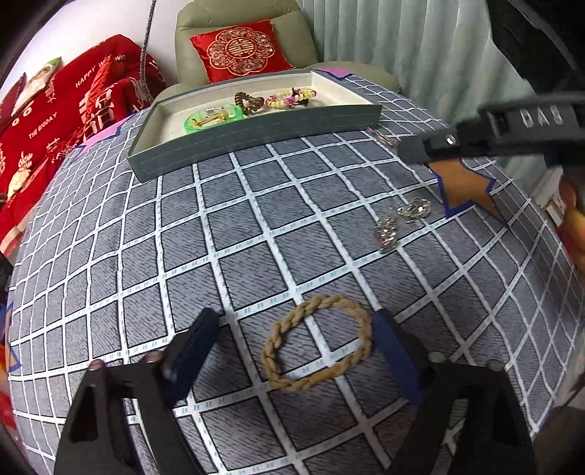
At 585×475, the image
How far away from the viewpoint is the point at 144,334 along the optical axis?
108mm

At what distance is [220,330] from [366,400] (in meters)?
0.086

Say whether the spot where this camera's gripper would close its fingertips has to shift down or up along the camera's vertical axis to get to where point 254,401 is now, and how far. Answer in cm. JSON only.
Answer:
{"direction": "down", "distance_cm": 4.0}

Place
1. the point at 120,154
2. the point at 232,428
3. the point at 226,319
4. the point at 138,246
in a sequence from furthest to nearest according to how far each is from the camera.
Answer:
the point at 120,154 > the point at 138,246 > the point at 226,319 > the point at 232,428

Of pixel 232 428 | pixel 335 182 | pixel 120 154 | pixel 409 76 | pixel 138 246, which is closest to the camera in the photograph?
pixel 232 428

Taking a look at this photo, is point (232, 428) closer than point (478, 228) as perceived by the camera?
Yes

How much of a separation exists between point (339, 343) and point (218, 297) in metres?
0.073

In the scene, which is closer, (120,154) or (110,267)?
(110,267)

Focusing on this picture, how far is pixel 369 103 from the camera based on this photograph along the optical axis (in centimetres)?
23.2

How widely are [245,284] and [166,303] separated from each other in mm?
52

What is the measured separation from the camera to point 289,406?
0.301 ft

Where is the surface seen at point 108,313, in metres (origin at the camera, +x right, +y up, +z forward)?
(-0.129, -0.044, 0.112)

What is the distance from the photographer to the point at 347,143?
0.221 meters

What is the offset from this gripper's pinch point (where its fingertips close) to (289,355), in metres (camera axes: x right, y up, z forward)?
(-0.003, -0.020, -0.023)

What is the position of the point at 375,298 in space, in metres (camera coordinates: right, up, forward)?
(0.047, -0.029, 0.125)

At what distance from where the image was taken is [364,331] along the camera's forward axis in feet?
0.365

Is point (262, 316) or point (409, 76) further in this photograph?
point (409, 76)

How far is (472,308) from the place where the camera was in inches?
4.62

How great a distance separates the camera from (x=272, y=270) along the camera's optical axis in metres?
0.136

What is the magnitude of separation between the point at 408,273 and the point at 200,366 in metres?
0.131

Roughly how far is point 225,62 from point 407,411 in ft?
3.847

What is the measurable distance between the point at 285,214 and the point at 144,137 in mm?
227

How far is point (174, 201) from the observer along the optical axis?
0.561 feet

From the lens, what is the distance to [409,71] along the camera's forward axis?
60.0 cm

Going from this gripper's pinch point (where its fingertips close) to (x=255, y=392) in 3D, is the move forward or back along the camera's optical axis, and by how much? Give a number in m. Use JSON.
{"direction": "back", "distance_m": 0.035}

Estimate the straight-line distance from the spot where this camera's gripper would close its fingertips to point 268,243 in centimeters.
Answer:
4.5

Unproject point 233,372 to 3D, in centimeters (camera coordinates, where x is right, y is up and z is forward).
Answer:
(-3.2, -6.3, 10.1)
